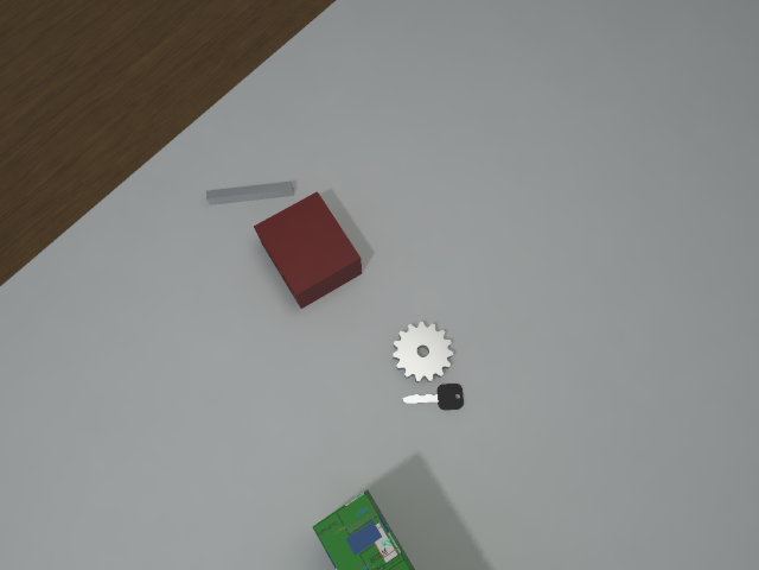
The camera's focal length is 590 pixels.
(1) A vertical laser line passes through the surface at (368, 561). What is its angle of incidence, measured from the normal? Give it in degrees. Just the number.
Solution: 0
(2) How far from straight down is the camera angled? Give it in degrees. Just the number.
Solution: 19
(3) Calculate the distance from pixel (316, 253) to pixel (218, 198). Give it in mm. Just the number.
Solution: 112
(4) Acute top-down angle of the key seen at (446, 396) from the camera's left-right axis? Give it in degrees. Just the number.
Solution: 3
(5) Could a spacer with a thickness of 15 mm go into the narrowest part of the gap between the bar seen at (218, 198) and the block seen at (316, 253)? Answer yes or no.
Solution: Yes
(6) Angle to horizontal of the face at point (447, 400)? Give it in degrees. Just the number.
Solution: 0
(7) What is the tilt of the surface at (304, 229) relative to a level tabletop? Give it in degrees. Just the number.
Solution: 0
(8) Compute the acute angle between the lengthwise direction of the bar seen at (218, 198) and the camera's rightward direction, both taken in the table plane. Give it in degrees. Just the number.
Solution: 7
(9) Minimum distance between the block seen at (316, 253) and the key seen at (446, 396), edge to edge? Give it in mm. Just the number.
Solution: 107
